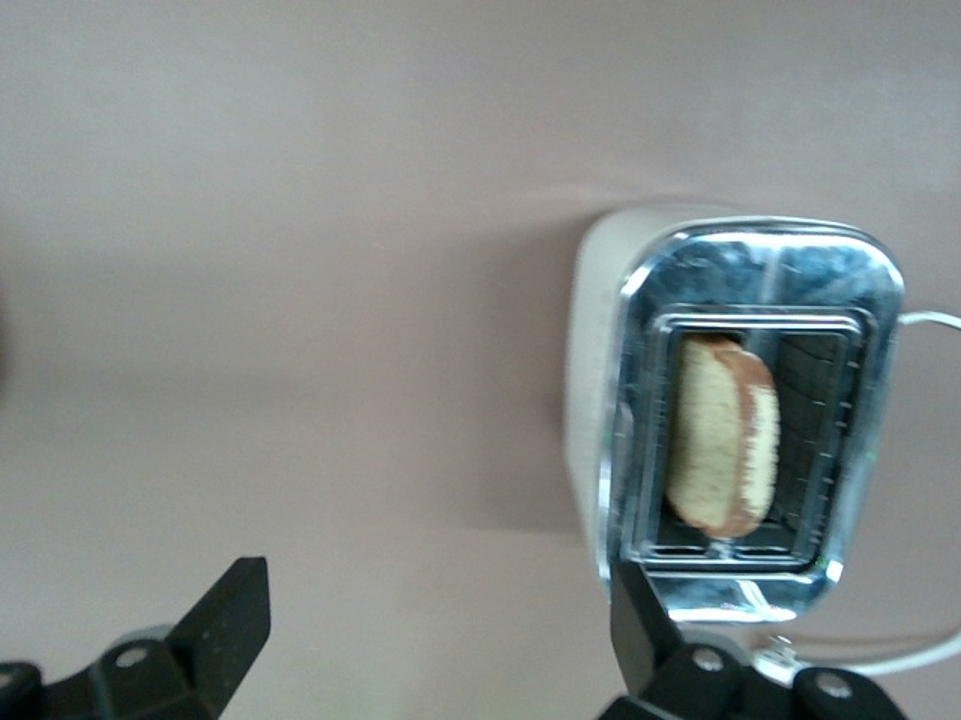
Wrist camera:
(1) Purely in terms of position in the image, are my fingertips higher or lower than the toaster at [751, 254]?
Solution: In the image, the fingertips appear lower than the toaster at [751, 254].
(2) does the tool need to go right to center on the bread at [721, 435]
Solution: Yes.
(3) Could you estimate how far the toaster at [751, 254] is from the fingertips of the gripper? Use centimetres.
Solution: The toaster at [751, 254] is 22.5 cm away.
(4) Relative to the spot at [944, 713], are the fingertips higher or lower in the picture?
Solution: In the picture, the fingertips appear higher than the spot at [944, 713].
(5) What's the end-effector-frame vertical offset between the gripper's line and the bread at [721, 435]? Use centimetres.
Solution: 0.6 cm up.
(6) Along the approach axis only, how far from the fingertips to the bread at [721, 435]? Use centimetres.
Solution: About 13.7 cm along the axis.
